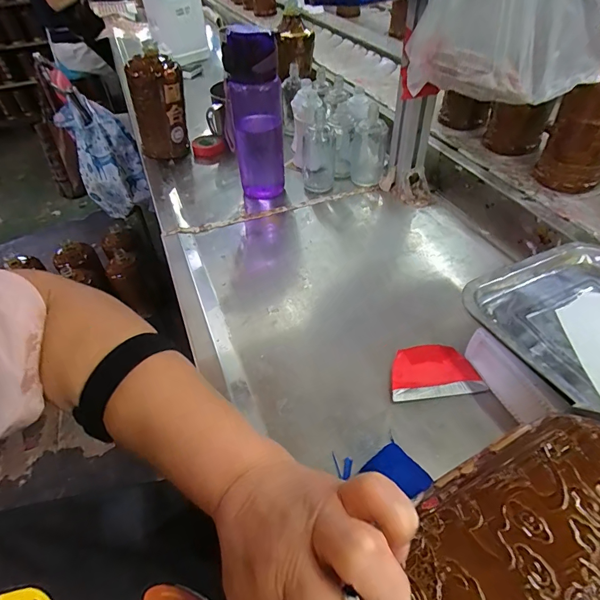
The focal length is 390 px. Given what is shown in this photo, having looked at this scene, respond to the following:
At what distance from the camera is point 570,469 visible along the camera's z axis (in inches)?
7.18

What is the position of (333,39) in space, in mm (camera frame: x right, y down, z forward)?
(102, -785, 1162)

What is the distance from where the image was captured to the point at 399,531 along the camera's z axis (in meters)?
0.159

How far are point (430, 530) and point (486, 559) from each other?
0.025m

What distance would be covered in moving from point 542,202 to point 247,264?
459mm

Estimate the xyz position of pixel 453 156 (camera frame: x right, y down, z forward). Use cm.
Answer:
(25.2, -23.4, 62.9)

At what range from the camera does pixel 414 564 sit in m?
0.178

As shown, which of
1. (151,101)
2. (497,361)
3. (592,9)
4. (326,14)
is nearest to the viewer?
(497,361)

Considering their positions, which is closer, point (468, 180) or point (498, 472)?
point (498, 472)

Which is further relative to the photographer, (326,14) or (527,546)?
(326,14)

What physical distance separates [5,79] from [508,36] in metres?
2.405

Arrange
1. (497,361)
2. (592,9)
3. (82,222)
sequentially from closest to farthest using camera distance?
(497,361)
(592,9)
(82,222)

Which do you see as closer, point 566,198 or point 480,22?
point 480,22

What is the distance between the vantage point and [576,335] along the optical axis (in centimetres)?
36.1

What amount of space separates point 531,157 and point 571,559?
65.6cm

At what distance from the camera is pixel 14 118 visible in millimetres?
2229

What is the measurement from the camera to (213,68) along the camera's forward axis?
1.078 m

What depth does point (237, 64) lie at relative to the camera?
490 millimetres

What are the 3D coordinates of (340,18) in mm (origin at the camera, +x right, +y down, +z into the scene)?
(145, -1012, 1387)

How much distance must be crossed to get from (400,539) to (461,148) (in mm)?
668

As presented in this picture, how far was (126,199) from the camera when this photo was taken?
94.9 centimetres

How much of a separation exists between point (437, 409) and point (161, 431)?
0.819ft

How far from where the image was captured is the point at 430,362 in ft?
1.275
